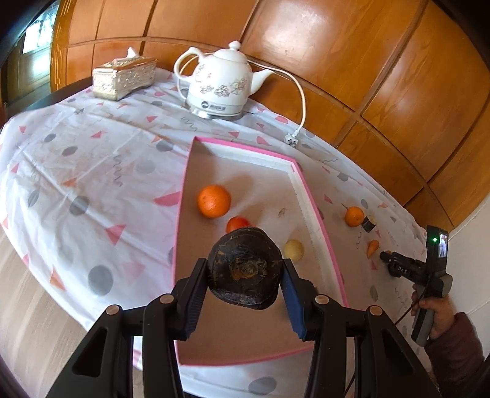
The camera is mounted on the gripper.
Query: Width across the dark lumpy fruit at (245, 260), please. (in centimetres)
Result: 4.1 centimetres
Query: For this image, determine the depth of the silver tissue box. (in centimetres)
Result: 29.4 centimetres
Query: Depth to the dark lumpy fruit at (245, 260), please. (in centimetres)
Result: 9.9 centimetres
